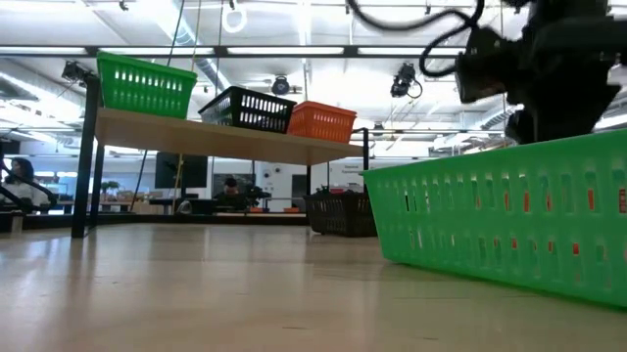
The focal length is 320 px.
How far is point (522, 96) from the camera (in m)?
0.25
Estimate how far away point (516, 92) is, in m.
0.31
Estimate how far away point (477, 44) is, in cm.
27.9
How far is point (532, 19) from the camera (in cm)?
29.2
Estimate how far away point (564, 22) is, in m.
0.21
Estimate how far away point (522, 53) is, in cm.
27.4
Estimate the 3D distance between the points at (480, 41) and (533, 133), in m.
0.11
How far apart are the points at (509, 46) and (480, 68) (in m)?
0.03
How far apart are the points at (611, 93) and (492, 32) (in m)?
0.10
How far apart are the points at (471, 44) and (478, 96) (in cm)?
6.1
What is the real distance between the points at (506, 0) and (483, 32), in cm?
3.7
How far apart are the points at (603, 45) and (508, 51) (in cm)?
8.5
